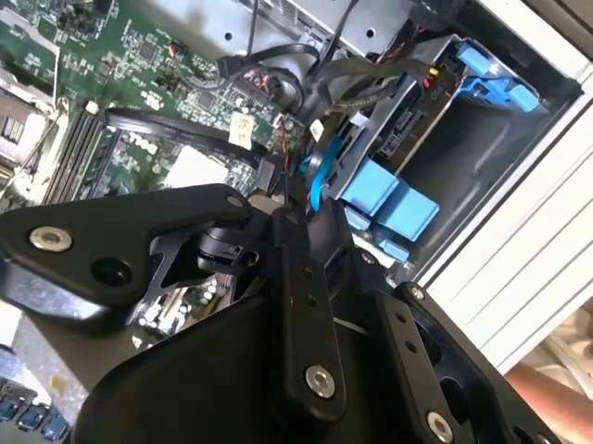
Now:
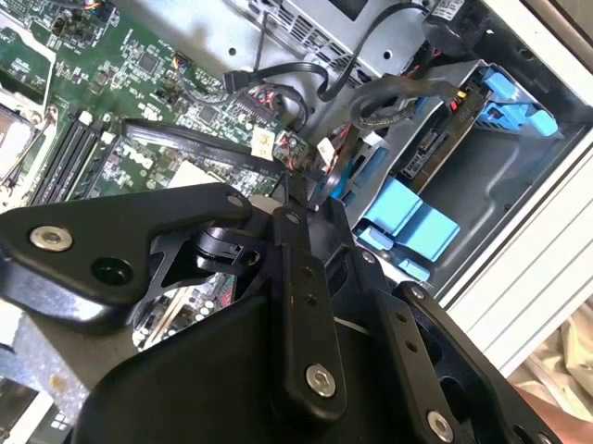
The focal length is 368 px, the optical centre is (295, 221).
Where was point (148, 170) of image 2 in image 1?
[153, 156]
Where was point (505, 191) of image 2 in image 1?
[491, 168]
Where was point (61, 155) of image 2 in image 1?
[74, 143]
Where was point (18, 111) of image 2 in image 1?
[33, 103]
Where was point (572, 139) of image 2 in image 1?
[556, 113]
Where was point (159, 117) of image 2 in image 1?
[161, 104]
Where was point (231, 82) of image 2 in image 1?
[224, 68]
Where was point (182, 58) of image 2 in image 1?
[179, 46]
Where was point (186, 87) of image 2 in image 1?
[184, 74]
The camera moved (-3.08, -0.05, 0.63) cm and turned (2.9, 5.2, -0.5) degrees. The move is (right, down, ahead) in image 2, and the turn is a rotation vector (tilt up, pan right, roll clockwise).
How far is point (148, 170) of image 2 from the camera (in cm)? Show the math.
Match in image 1: (153, 156)
Lens distortion: small
With the camera's turn undone = (153, 156) rotated by (-2.9, -5.2, 0.5) degrees = (115, 171)
Parallax in x = 115 - 148 = -33 px
Pixels from centre = 115 - 295 = -180 px
Depth = (focal length × move right - pixels from centre × move ahead) / parallax = (368 × (-3.08) - (-180) × 0.63) / (-33) = (-1133.44 - (-113.4)) / (-33) = -1020.04 / (-33) = 30.9 cm
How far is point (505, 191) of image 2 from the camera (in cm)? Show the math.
Match in image 1: (491, 168)
Lens distortion: small
With the camera's turn undone = (491, 168) rotated by (-2.9, -5.2, 0.5) degrees = (449, 190)
Parallax in x = 449 - 505 = -56 px
Pixels from centre = 449 - 295 = 154 px
Depth = (focal length × move right - pixels from centre × move ahead) / parallax = (368 × (-3.08) - 154 × 0.63) / (-56) = (-1133.44 - 97.02) / (-56) = -1230.46 / (-56) = 22.0 cm
